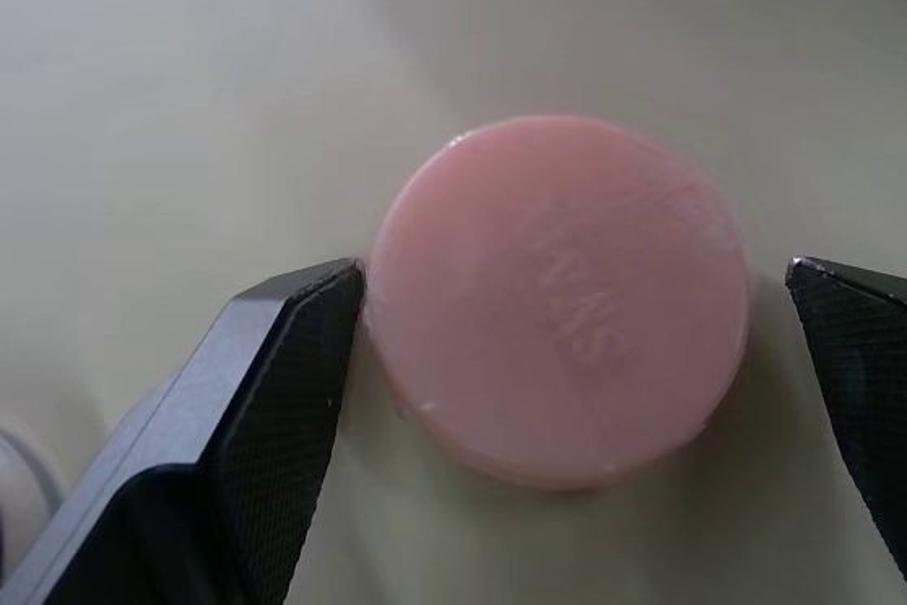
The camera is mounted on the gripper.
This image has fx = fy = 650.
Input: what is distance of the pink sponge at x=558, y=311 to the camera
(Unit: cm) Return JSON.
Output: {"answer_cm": 8.7}
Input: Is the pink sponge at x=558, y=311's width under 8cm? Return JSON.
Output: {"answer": true}
